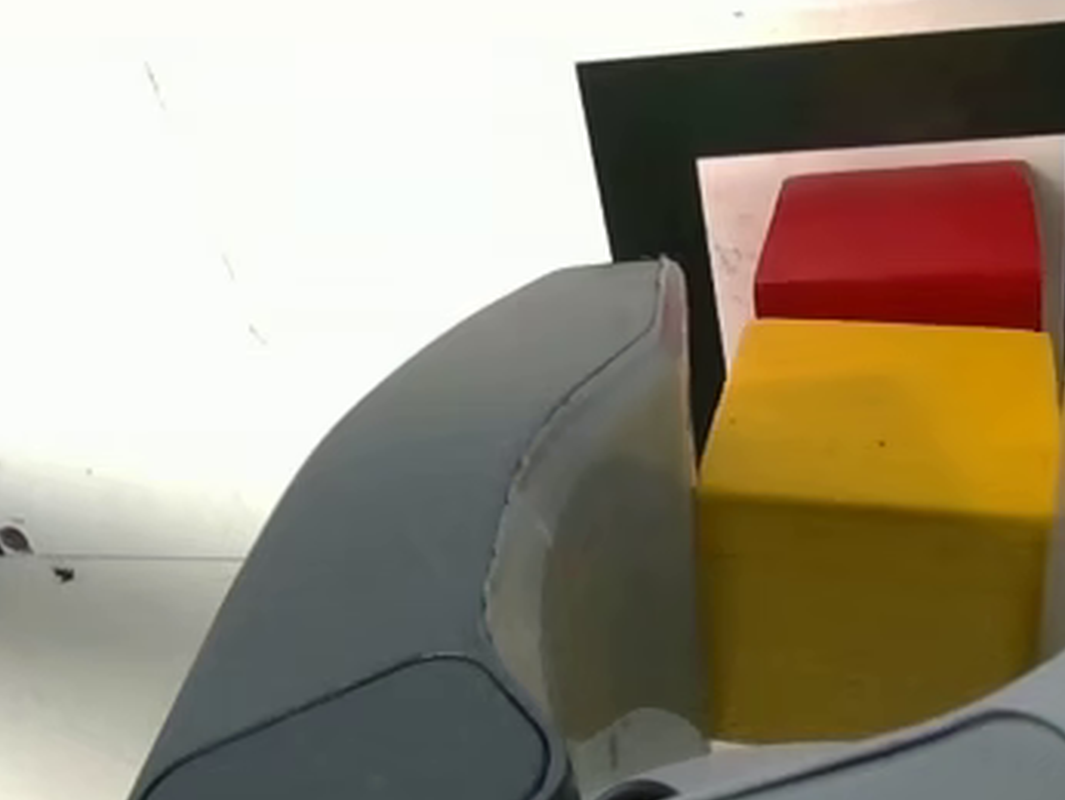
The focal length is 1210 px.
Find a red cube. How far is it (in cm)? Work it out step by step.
Pixel: (912, 244)
Edge pixels: (764, 244), (1038, 244)
Apparent size = 1038 - 764 = 274 px
Real size ≈ 4.0 cm
Distance from the camera = focal length * real size / apparent size = 1210 * 4.0 / 274 = 17.7 cm
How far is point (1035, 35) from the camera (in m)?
0.184
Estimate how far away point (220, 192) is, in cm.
22.6
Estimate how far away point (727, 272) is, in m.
0.217
